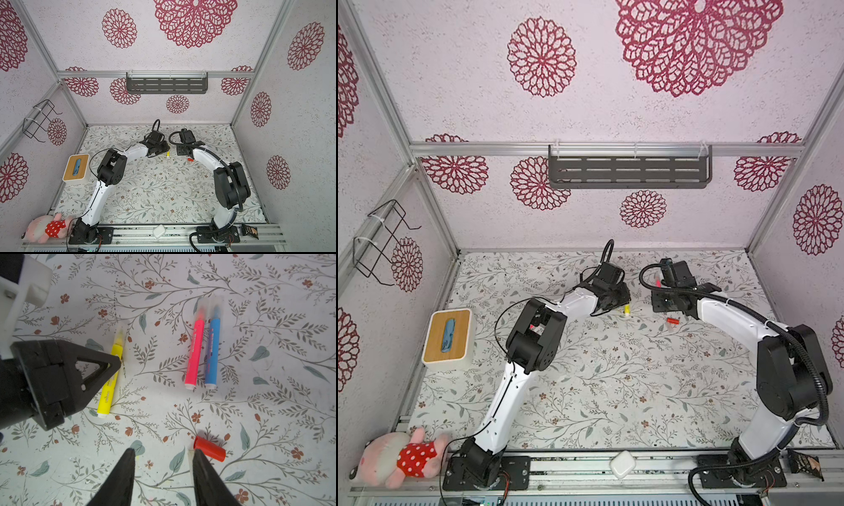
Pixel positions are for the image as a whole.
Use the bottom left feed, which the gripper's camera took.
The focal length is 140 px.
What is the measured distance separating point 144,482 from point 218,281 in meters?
0.308

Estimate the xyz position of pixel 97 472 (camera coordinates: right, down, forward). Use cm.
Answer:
(-9.7, 11.7, 19.1)

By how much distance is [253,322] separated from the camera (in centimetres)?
22.3

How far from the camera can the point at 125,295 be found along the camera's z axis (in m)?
0.232

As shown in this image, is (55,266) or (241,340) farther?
(55,266)

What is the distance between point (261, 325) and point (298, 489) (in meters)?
0.215

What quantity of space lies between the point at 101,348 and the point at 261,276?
28.6 cm

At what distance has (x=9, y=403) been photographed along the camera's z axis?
0.098 meters

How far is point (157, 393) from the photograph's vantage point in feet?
0.679

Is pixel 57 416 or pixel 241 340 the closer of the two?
pixel 57 416

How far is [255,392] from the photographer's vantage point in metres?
0.206

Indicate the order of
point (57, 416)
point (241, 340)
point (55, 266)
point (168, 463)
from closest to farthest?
point (57, 416)
point (168, 463)
point (241, 340)
point (55, 266)

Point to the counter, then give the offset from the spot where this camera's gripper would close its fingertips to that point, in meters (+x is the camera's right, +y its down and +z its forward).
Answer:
(279,428), offset (0.157, 0.014, 0.104)

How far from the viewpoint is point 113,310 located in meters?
0.228

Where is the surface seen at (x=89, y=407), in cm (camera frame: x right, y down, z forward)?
(-11.6, 3.7, 20.5)

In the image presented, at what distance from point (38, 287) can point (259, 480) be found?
12.48 inches

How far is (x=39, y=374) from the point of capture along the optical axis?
4.07 inches

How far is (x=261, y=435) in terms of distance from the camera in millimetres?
198
